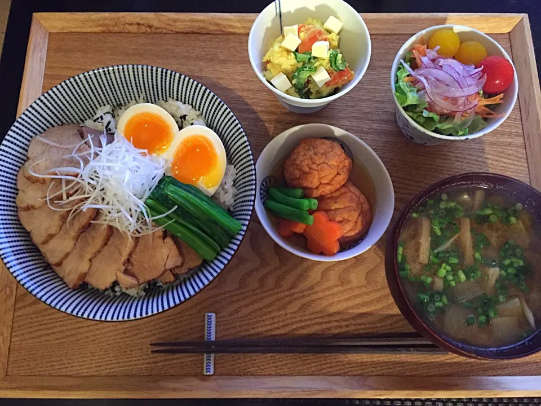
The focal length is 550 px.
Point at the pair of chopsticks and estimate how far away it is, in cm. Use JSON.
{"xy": [304, 345], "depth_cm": 38.8}
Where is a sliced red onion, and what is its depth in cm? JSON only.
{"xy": [447, 82], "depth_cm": 39.9}
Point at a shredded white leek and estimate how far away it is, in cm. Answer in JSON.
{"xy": [107, 183], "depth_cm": 39.2}
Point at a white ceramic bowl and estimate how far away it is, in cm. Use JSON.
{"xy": [360, 177], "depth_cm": 43.2}
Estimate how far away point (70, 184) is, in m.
0.390
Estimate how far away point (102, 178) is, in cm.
39.1
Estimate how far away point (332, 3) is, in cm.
41.8
